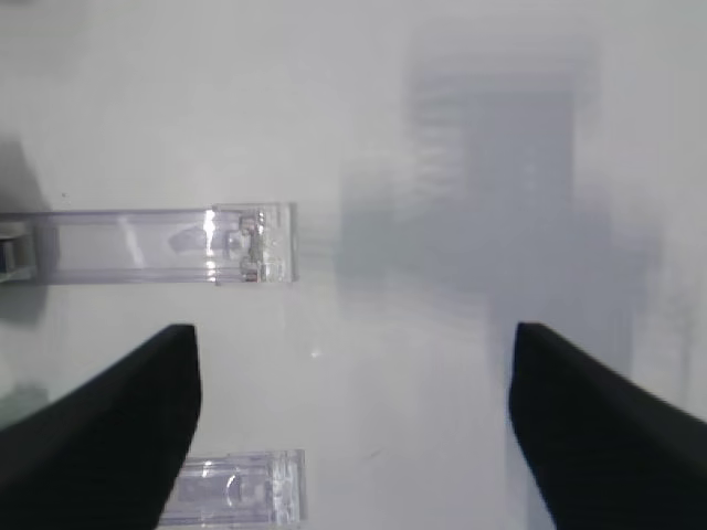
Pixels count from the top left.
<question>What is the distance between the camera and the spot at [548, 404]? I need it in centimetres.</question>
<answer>10.2cm</answer>
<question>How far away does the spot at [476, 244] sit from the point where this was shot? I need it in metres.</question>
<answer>0.251m</answer>
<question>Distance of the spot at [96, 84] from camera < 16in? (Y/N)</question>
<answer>Y</answer>
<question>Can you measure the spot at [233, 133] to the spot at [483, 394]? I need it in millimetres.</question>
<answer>172mm</answer>
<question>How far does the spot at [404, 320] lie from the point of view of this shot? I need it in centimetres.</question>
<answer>25.8cm</answer>
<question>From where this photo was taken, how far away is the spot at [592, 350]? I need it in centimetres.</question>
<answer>26.1cm</answer>
